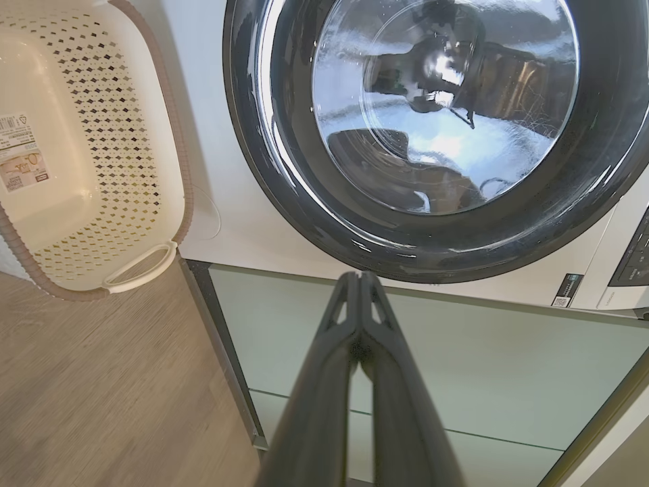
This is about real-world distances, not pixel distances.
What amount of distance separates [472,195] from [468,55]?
167mm

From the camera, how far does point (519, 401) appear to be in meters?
0.603

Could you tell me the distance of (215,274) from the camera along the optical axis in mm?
667

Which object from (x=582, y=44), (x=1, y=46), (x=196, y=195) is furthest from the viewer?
(x=196, y=195)

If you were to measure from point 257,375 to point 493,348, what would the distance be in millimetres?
570

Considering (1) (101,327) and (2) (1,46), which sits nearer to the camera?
(2) (1,46)

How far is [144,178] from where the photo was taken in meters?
0.480

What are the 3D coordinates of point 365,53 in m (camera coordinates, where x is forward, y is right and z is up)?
(0.385, 0.048, 0.226)

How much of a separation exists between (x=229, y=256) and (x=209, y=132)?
230 mm

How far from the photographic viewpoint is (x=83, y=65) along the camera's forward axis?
415 mm

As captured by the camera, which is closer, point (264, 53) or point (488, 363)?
point (264, 53)

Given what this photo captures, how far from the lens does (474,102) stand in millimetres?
380

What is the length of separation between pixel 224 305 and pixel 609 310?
694mm

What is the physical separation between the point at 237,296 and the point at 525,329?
0.534m

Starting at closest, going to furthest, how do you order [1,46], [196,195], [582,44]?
1. [582,44]
2. [1,46]
3. [196,195]

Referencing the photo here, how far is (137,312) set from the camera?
2.167 feet

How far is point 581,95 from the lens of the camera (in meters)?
0.320

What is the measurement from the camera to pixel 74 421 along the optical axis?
55.2cm

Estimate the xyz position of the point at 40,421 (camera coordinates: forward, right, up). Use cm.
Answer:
(49.8, -40.6, -25.4)

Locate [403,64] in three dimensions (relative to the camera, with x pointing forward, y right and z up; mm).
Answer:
(380, 94, 213)

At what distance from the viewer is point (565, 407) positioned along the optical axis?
57.5 cm

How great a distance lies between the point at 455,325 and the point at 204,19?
1.901 feet
